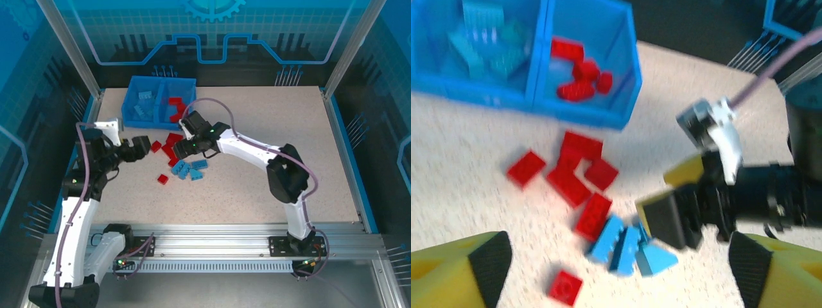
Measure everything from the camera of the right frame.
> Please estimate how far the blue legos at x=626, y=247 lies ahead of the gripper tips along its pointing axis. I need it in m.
roughly 0.175 m
